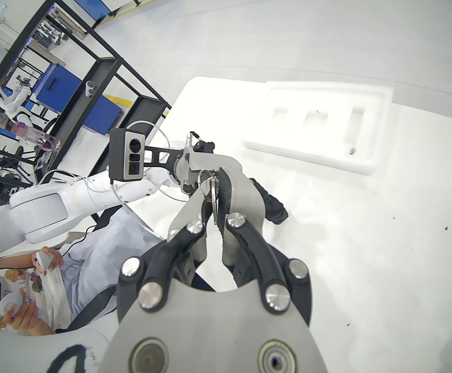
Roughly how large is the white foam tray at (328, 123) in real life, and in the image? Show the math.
True size ≈ 29.3 cm
Opposite edges: (261, 108), (383, 132)
Apparent size = √((383 − 261)² + (132 − 108)²) = 124 px
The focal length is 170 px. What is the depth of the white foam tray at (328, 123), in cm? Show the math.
Depth = focal length × true size ÷ apparent size = 170 × 29.3 ÷ 124 = 40.2 cm
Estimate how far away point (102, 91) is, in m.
0.82
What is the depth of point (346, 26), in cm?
112.0
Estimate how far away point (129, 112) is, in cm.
130.8
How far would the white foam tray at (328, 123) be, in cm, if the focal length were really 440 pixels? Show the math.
Depth = focal length × true size ÷ apparent size = 440 × 29.3 ÷ 124 = 104.0 cm
